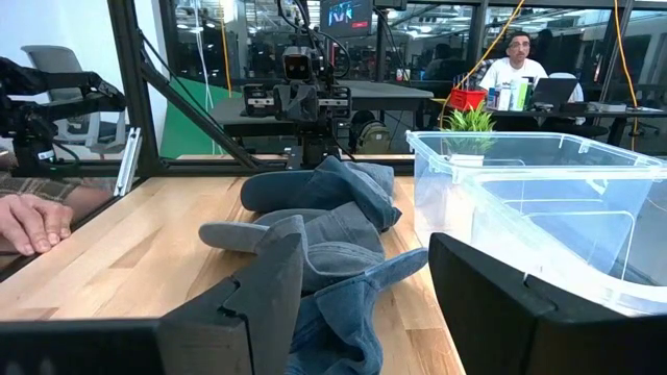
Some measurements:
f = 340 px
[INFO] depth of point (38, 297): 14.3 in
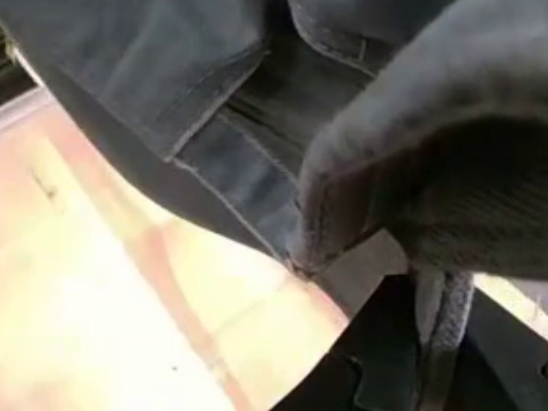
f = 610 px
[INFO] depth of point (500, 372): 2.6 in
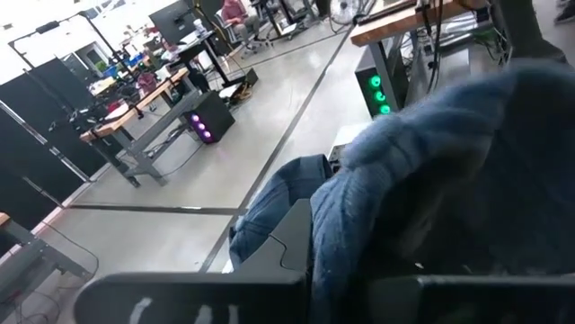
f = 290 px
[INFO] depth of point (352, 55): 148.9 in
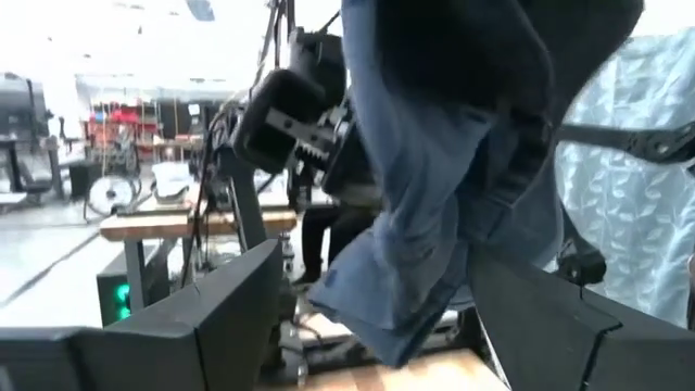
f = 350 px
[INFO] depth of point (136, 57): 172.5 in
